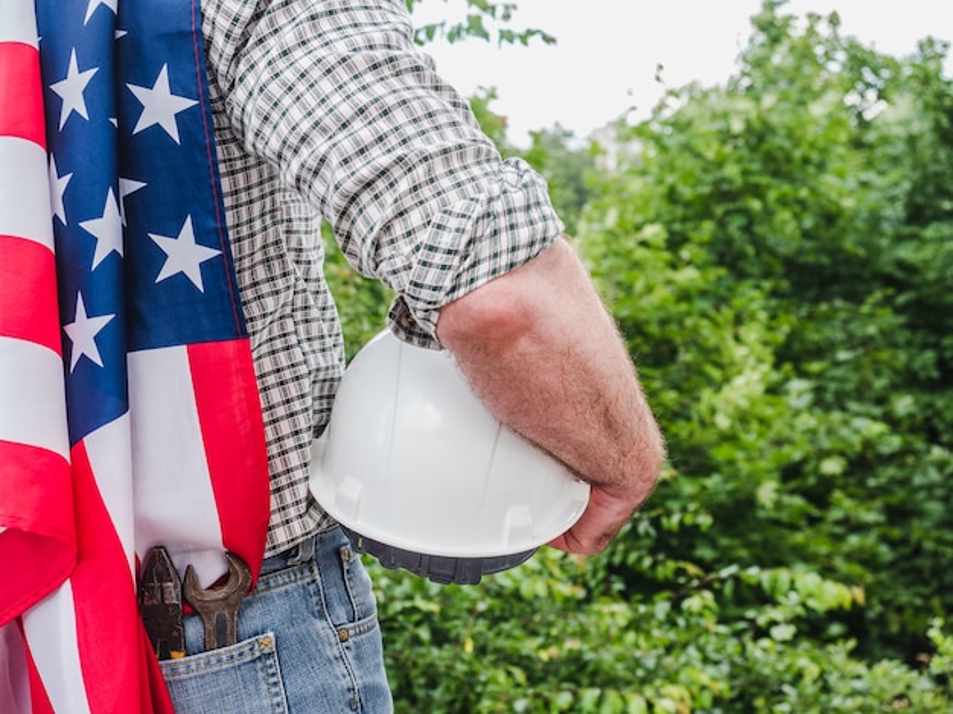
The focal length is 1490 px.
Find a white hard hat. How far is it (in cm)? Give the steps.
Location: (436, 471)
Edge pixels: (335, 401), (539, 544)
Apparent size = √((539 − 335)² + (544 − 401)²) = 249 px
Physical size ≈ 22.0 cm
Depth = focal length × physical size / apparent size = 1490 × 22.0 / 249 = 131.6 cm
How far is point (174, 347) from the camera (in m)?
1.260
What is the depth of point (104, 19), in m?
1.195
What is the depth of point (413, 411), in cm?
130.7
